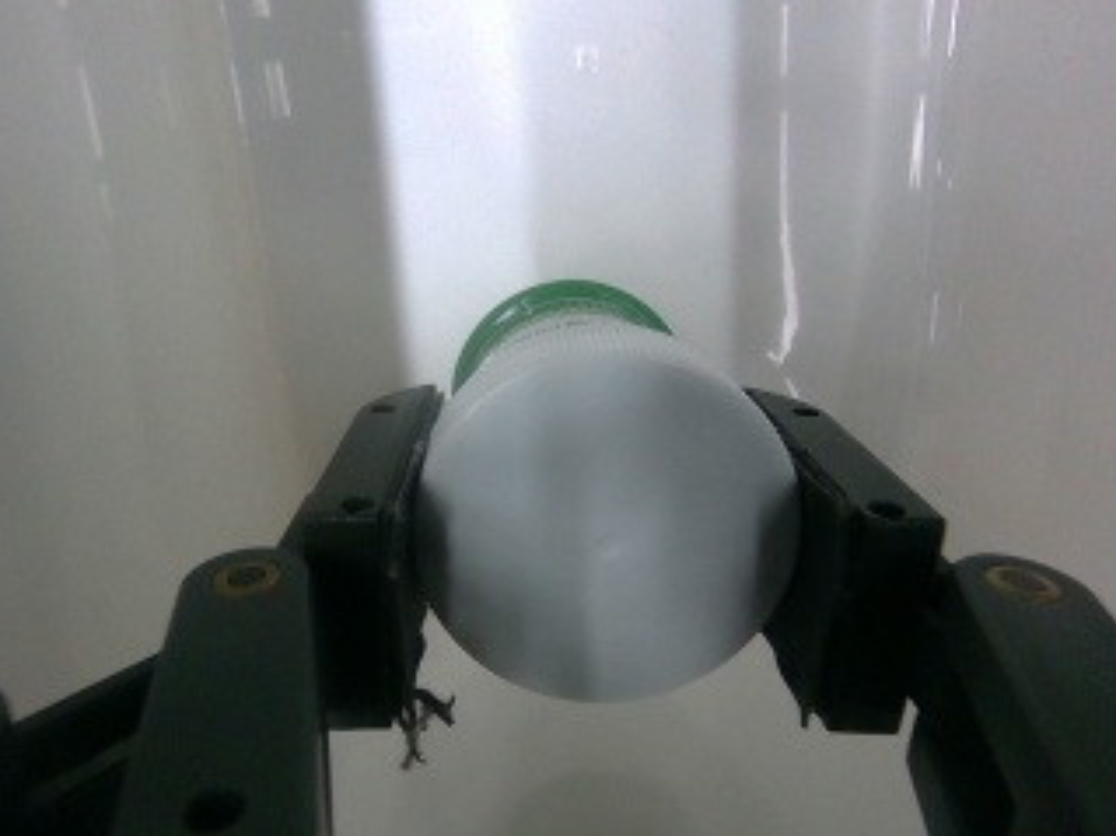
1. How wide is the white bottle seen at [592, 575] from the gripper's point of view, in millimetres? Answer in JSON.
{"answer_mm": 42}
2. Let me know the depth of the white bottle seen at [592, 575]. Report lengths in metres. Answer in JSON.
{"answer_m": 0.082}
